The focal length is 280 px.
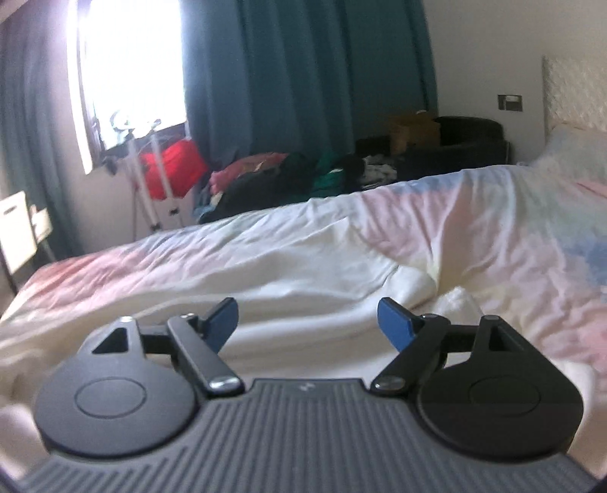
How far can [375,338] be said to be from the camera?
0.886 feet

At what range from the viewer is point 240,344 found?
0.943 ft

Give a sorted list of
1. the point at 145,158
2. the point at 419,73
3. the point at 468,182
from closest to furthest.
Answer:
the point at 468,182 < the point at 145,158 < the point at 419,73

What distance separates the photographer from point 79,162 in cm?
136.8

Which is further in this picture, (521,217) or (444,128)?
(444,128)

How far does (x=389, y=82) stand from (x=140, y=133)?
144.7cm

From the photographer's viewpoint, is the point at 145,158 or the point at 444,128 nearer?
the point at 145,158

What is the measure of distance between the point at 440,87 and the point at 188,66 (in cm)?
158.9

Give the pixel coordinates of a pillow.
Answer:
(569, 148)

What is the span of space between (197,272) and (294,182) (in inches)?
29.43

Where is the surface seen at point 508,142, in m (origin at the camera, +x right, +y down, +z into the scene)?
(1.029, -0.499, 1.117)

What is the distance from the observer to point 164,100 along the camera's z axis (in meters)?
1.431

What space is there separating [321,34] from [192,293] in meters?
1.599

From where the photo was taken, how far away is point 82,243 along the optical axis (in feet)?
5.064

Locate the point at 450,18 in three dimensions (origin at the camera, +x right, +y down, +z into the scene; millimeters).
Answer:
(858, -1344, 1145)

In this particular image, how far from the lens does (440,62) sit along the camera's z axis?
1.432m

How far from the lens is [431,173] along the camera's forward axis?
1057mm

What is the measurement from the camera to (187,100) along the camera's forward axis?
1.317m
